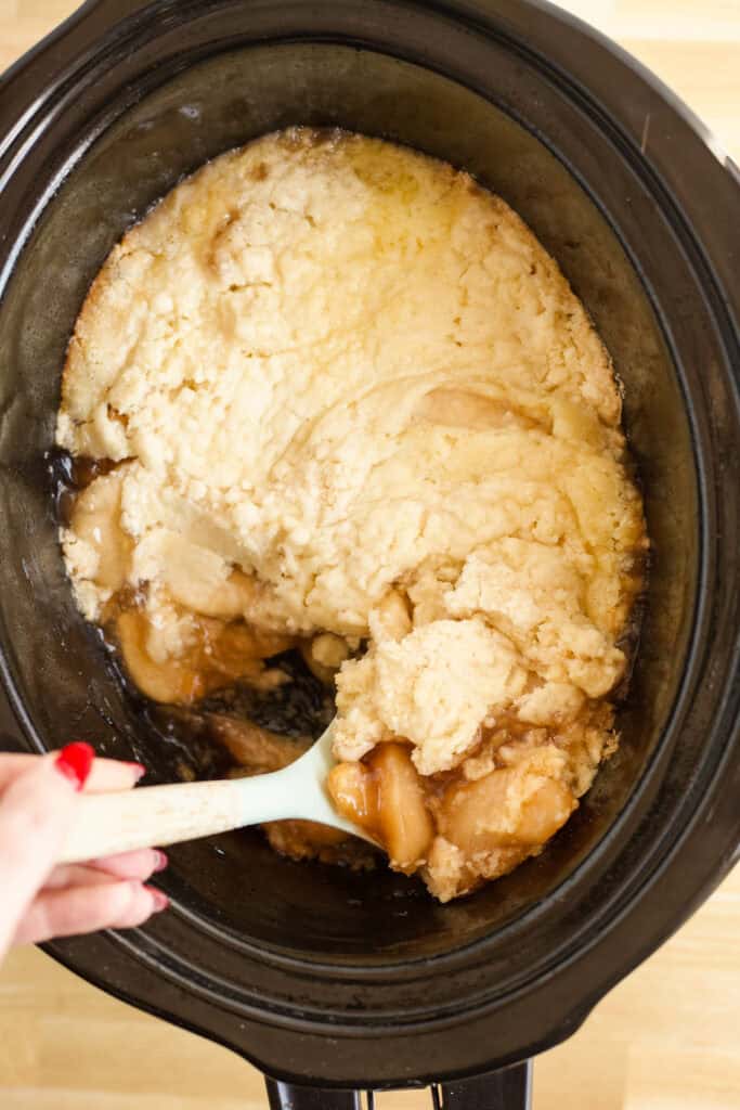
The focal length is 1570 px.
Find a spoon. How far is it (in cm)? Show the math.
Position in the image: (204, 807)
Edges: (68, 834), (324, 785)
Apparent size = √((324 - 68)² + (834 - 785)²) = 261 px
Physical size ≈ 7.6 cm
Distance = focal length × physical size / apparent size = 1570 × 7.6 / 261 = 45.7 cm
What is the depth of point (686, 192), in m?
0.456
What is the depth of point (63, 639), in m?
0.547
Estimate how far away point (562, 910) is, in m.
0.463
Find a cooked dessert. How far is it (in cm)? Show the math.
Position in the image: (362, 482)
Edges: (218, 160), (534, 849)
Apparent size = √((534 - 218)² + (849 - 160)²) = 758 px
Physical size ≈ 25.4 cm
Distance = focal length × physical size / apparent size = 1570 × 25.4 / 758 = 52.6 cm
